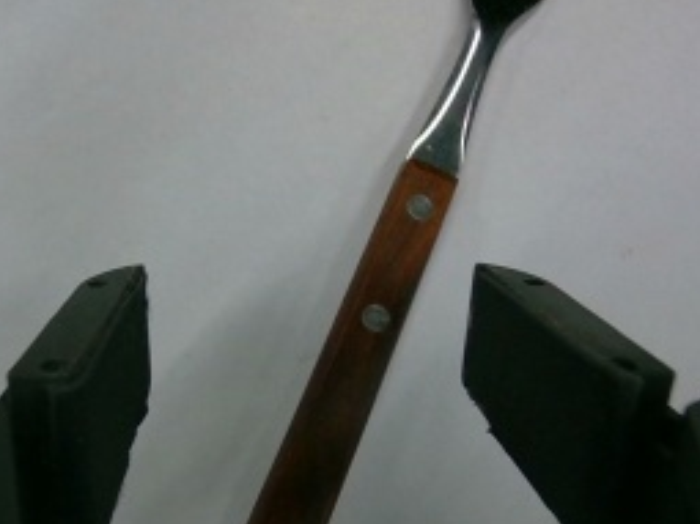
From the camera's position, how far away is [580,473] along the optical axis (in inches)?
3.07

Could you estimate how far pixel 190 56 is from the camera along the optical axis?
0.468 feet

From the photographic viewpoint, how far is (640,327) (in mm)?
153

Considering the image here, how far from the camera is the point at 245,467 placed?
135 mm

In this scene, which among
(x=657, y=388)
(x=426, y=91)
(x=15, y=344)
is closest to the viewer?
(x=657, y=388)

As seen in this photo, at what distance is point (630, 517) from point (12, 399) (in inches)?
2.86

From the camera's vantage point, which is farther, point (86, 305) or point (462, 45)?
point (462, 45)

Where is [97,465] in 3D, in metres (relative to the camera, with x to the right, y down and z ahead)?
(-0.030, 0.024, 0.067)

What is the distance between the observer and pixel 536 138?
15.3 cm

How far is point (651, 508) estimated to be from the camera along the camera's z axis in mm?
72

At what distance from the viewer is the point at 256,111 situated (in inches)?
5.65

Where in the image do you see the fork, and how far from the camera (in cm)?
[385, 289], 14.1 cm

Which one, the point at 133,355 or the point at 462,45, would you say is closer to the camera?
the point at 133,355

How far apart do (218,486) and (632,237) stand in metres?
0.115

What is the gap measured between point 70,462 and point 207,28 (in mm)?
114

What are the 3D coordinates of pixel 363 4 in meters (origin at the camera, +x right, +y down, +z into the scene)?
(0.003, -0.064, 0.150)

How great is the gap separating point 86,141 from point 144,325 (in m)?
0.065

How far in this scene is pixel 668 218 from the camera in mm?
156
